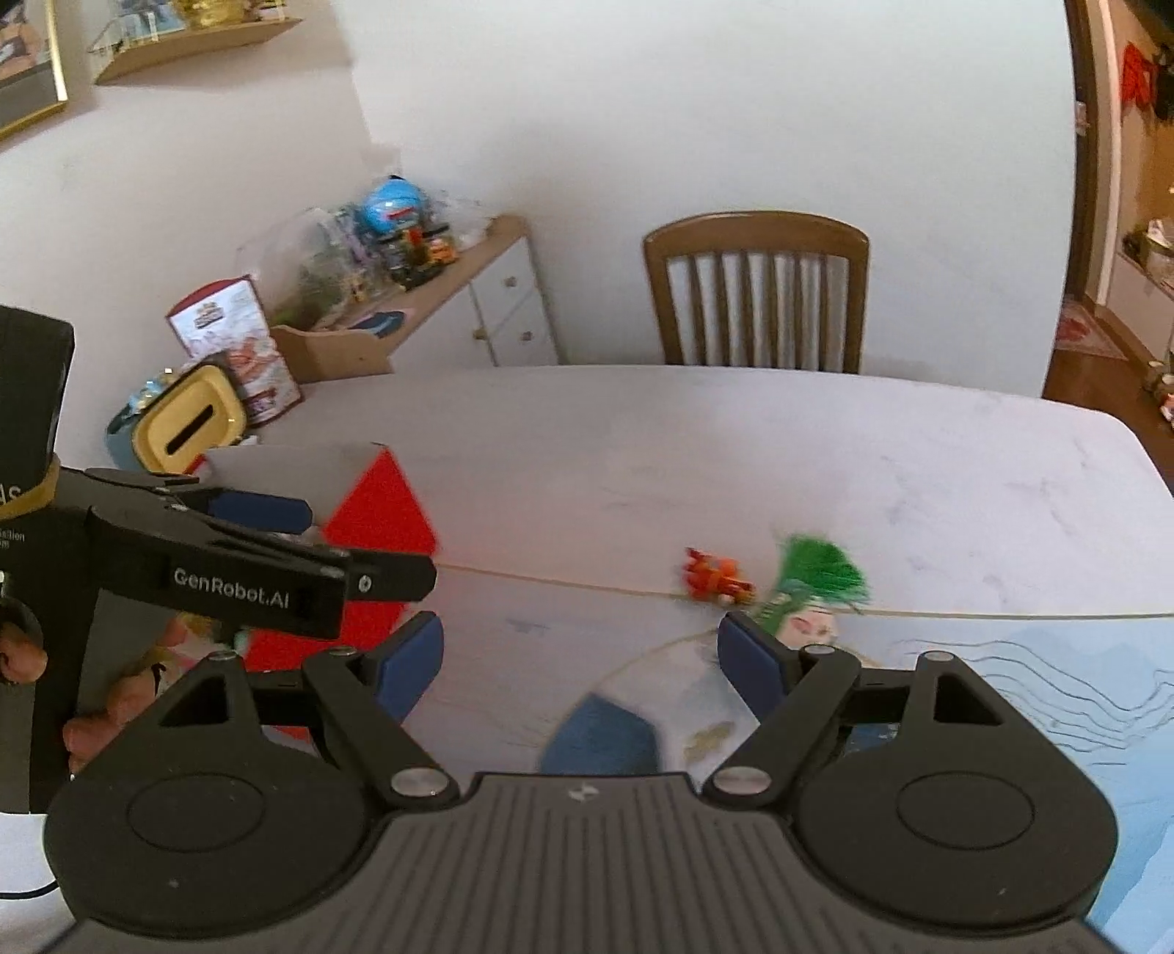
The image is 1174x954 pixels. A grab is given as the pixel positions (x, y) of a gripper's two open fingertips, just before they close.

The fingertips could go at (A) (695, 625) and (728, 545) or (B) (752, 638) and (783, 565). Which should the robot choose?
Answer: A

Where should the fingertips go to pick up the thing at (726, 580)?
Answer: [[698, 611], [733, 554]]

